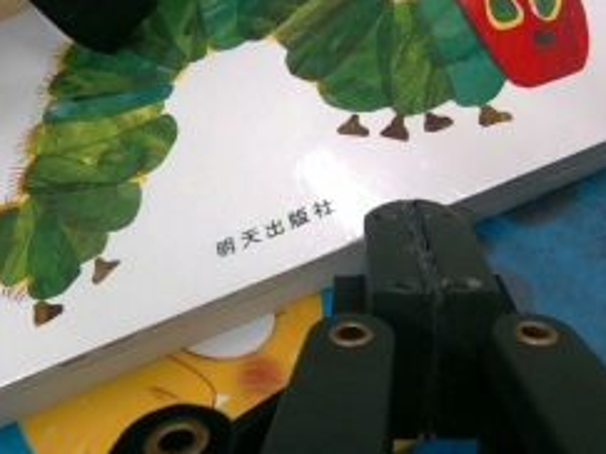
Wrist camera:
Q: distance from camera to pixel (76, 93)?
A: It's roughly 14.8 centimetres from the lens.
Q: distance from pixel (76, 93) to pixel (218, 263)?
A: Somewhere around 7.8 centimetres.
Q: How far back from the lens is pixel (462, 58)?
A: Roughly 10.6 centimetres from the viewpoint.
